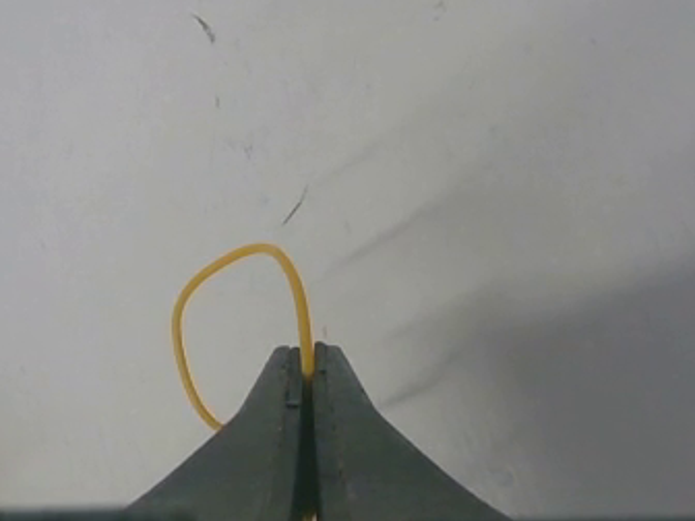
- Quick one: depth of the surface at [532, 315]?
1) 8.3 cm 2) 87.8 cm 3) 18.2 cm 4) 39.9 cm
- 3
- Range to the surface at [468, 52]?
1) 39.8 cm 2) 19.2 cm 3) 82.4 cm 4) 170.7 cm
- 2
- How far does the surface at [532, 15] lie from the point of view of this shot?
1) 38.5 cm 2) 81.3 cm 3) 18.2 cm 4) 172.0 cm
- 3
- Range to the surface at [456, 48]?
1) 19.4 cm 2) 41.0 cm
- 1
- is the surface at [251, 67] behind the surface at [58, 5] depth-wise
1) Yes 2) No
- 2
